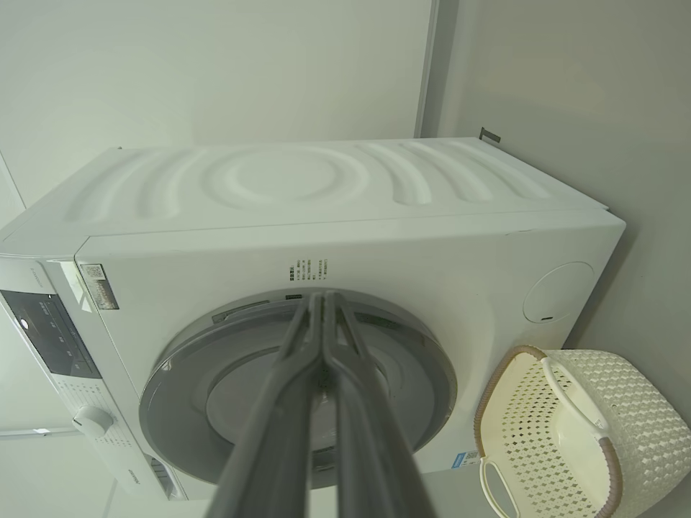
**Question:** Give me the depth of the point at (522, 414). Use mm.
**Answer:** The point at (522, 414) has a depth from the camera of 639 millimeters.

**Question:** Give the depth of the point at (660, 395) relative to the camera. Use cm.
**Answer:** The depth of the point at (660, 395) is 44.2 centimeters.

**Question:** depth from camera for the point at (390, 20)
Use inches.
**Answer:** The point at (390, 20) is at a depth of 33.1 inches.

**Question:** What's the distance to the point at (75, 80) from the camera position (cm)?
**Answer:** The estimated depth of the point at (75, 80) from the camera is 77.3 centimeters.

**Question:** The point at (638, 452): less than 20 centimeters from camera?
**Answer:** no

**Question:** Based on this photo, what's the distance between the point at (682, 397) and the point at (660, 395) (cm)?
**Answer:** The direct distance between the point at (682, 397) and the point at (660, 395) works out to 2.5 centimeters.

